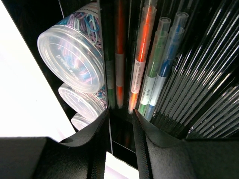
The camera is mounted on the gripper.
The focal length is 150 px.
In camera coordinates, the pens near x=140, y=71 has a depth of 14.1 cm.
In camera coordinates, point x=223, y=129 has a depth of 15.3 cm.
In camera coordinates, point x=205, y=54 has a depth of 10.6 cm.
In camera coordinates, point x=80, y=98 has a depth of 15.3 cm.
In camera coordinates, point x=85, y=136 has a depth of 8.3 cm.
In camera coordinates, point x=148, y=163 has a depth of 6.5 cm.
